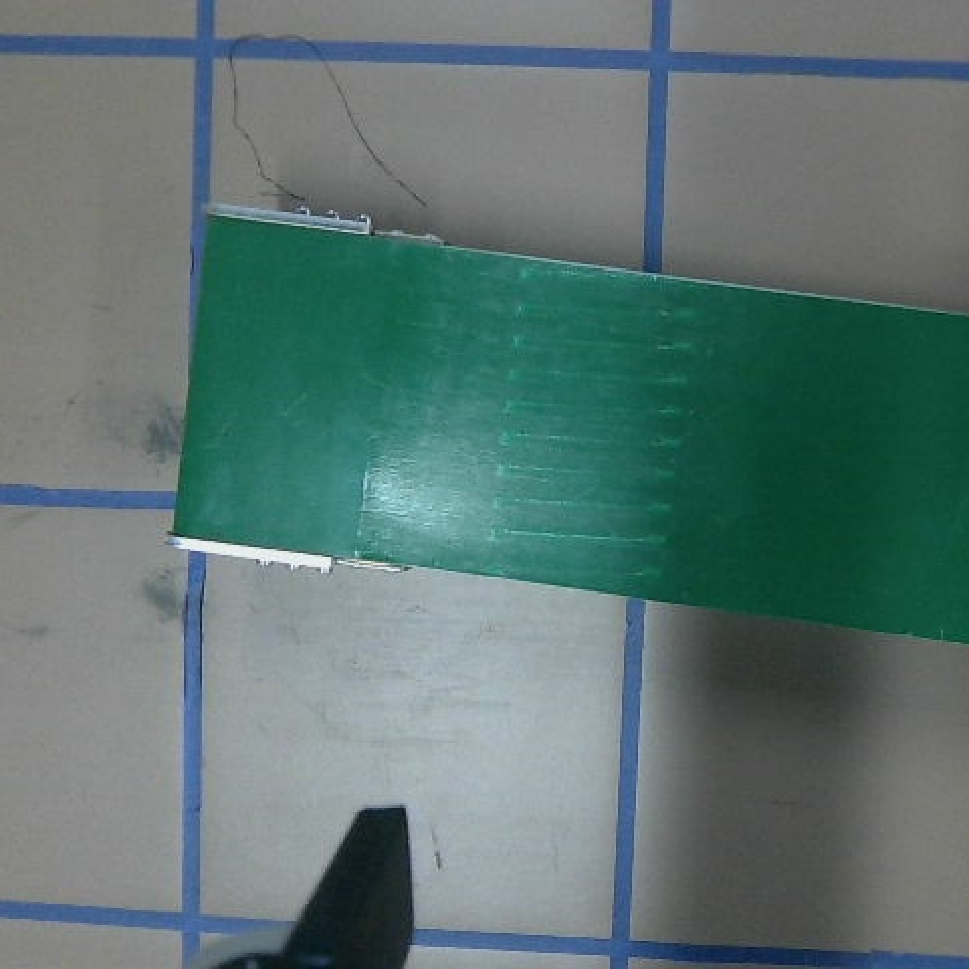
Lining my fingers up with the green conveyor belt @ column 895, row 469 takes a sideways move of 5 inches to the right.
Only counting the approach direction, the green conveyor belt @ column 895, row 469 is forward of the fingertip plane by 11 inches.
